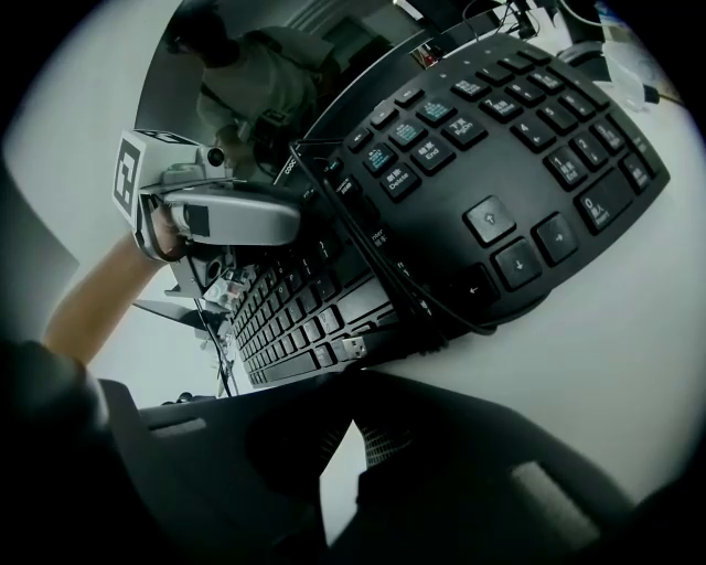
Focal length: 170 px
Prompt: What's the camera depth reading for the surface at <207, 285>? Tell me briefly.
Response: The surface at <207, 285> has a depth from the camera of 12.4 centimetres.

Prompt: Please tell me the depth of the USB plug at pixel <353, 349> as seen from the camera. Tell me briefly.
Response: The range from the camera to the USB plug at pixel <353, 349> is 10.1 centimetres.

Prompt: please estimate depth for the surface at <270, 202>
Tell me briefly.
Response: Seen from the camera, the surface at <270, 202> lies at a depth of 8.5 centimetres.

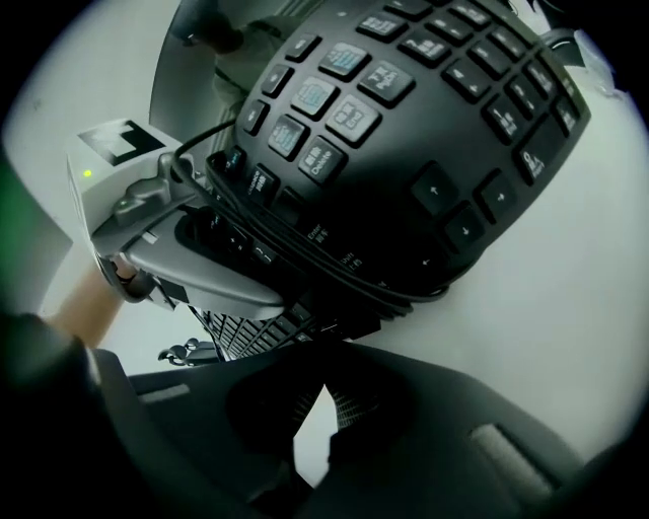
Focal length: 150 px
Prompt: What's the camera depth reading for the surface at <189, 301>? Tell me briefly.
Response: The surface at <189, 301> has a depth from the camera of 7.2 centimetres.

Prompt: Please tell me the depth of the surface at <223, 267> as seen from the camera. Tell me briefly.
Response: The range from the camera to the surface at <223, 267> is 7.6 centimetres.

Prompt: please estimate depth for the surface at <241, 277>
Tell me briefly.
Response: Seen from the camera, the surface at <241, 277> lies at a depth of 7.9 centimetres.

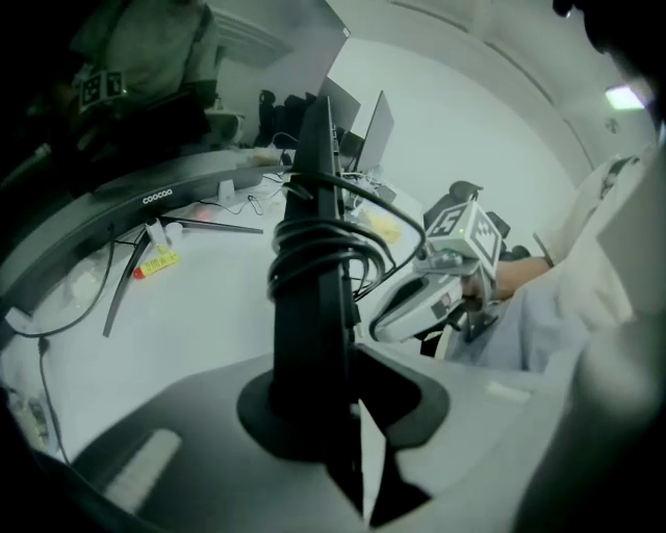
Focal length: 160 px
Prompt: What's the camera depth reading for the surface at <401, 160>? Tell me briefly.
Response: The surface at <401, 160> has a depth from the camera of 122.5 centimetres.

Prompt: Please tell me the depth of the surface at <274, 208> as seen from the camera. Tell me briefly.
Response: The range from the camera to the surface at <274, 208> is 39.3 centimetres.

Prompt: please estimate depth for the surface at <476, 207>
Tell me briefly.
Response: Seen from the camera, the surface at <476, 207> lies at a depth of 13.4 centimetres.

